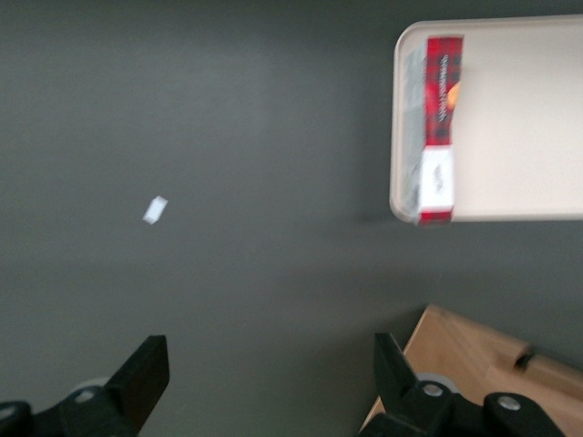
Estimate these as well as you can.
<question>Tell me the distance between the box at (439, 127) and the spot at pixel (236, 311).</question>
<answer>40.1 centimetres</answer>
<question>Tell me the distance between the spot at pixel (31, 228) and the spot at pixel (382, 195).</question>
<answer>54.3 centimetres</answer>
<question>Tell me the distance between the spot at pixel (174, 116) and the spot at pixel (428, 62).</question>
<answer>34.5 centimetres</answer>
<question>Tell me the distance between the spot at pixel (455, 411) and the spot at pixel (43, 358).</question>
<answer>71.2 centimetres</answer>
<question>What's the range from the camera to the spot at pixel (236, 311)?</question>
<answer>57.1 centimetres</answer>
<question>What distance separates the spot at pixel (382, 195) from the camera?</question>
<answer>52.2 centimetres</answer>
<question>Which is further into the scene, the spot at pixel (43, 358) or the box at (439, 127)?</question>
<answer>The spot at pixel (43, 358)</answer>
<question>Which one is closer up, the spot at pixel (455, 411) or the spot at pixel (174, 116)?</question>
<answer>The spot at pixel (455, 411)</answer>
